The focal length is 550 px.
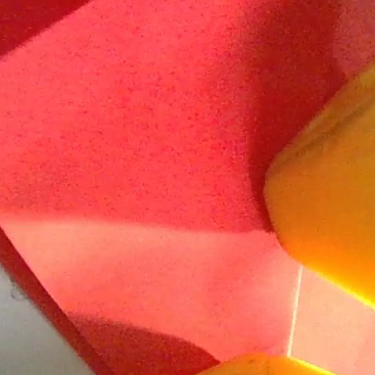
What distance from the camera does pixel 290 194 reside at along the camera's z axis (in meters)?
0.08

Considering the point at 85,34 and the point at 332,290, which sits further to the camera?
the point at 332,290

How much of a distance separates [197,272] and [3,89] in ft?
0.13

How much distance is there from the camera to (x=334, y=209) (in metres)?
0.08

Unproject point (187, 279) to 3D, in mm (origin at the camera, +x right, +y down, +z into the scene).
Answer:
(0, 15, 87)

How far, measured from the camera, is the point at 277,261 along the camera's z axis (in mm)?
95

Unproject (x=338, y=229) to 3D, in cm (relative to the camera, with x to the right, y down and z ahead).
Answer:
(2.2, 0.6, 7.8)

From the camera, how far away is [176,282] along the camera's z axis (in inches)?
3.40

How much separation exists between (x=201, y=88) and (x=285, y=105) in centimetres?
1.6

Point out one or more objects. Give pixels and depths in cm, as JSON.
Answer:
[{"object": "sheet", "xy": [157, 129], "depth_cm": 8.4}]

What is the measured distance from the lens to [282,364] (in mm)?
85

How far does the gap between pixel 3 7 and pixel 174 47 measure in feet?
0.08

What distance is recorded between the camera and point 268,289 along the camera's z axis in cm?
9.4

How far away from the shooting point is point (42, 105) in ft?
0.25

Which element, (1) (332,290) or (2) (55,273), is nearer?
(2) (55,273)

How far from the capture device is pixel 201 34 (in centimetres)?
8.7
